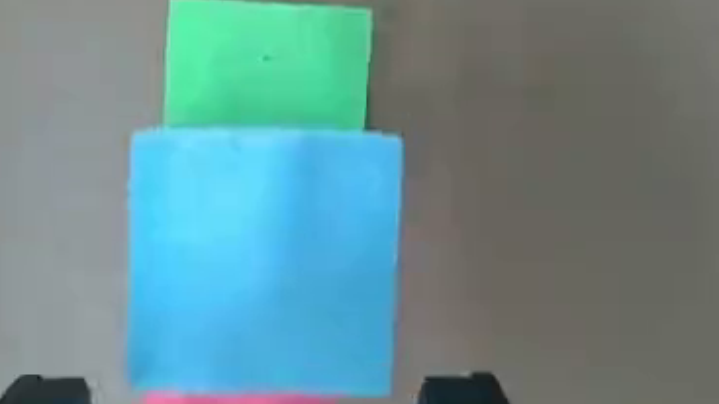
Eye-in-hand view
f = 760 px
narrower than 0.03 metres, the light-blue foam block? No
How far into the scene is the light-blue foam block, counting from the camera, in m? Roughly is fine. 0.17 metres
